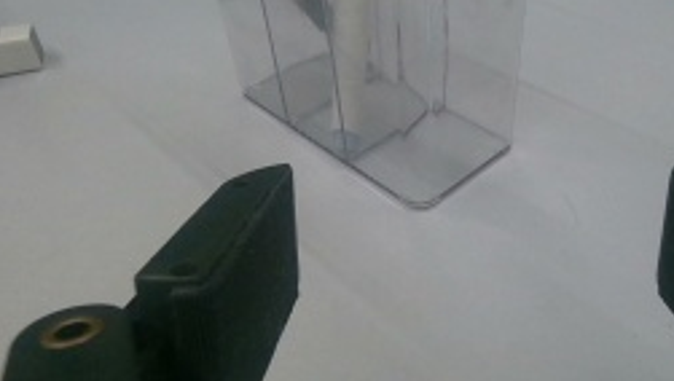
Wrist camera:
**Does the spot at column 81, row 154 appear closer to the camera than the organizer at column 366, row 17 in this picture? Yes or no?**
no

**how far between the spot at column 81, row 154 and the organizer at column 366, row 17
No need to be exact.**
The organizer at column 366, row 17 lies at a distance from the spot at column 81, row 154 of about 6 in.

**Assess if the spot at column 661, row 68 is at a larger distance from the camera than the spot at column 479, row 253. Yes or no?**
yes

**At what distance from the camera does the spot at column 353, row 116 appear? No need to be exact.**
The image puts the spot at column 353, row 116 at a depth of 9 in.

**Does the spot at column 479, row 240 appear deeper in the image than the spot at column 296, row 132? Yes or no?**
no

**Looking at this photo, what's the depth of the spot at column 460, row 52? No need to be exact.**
Measured from the camera, the spot at column 460, row 52 is 7 in away.

